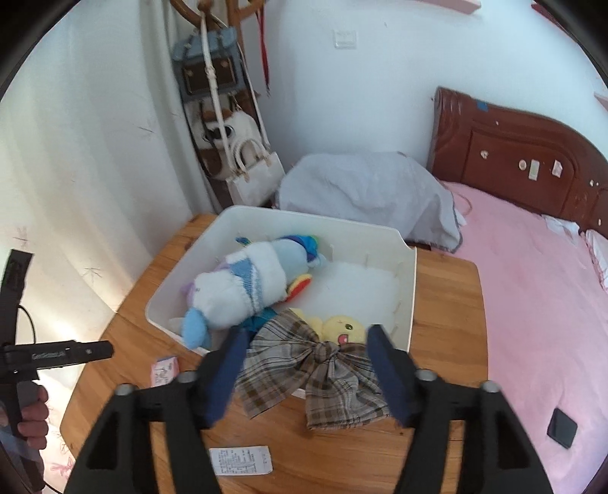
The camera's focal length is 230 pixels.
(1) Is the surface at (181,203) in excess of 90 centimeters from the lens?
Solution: No
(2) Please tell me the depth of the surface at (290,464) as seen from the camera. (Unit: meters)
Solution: Maybe 0.192 meters.
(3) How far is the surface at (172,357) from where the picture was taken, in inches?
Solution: Maybe 10.8 inches.
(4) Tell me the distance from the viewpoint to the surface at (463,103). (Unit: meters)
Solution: Its depth is about 0.522 meters.
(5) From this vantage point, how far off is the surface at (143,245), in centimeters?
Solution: Looks like 44.3 centimeters.
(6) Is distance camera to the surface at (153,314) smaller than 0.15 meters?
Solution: No
